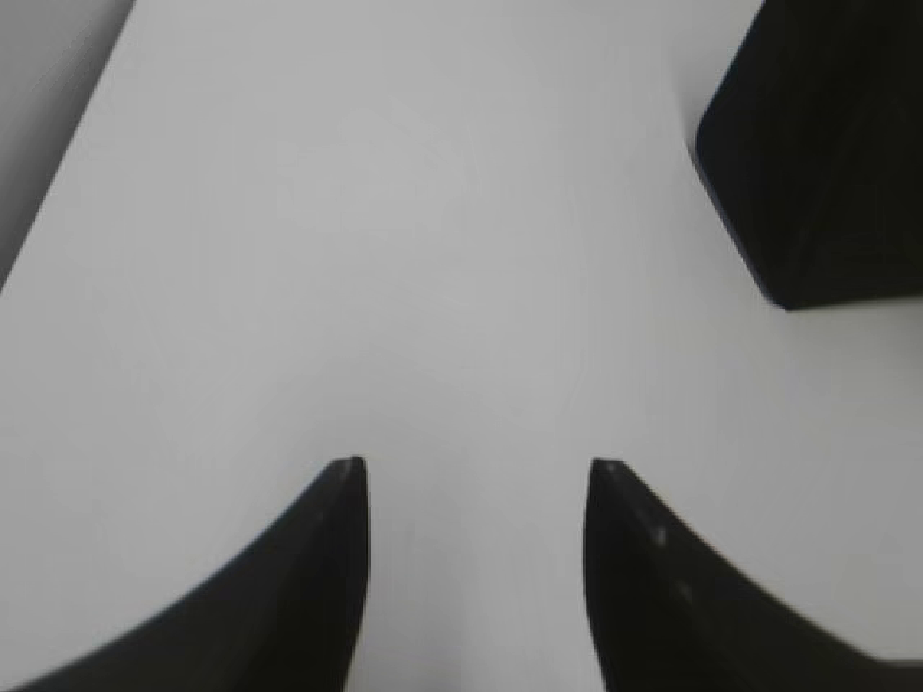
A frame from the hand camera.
(1) The bag at (822,159): how do the jaws need to move on all three axes to get there? (in mm)
Solution: It's 179 mm right, 23 mm up and 271 mm forward.
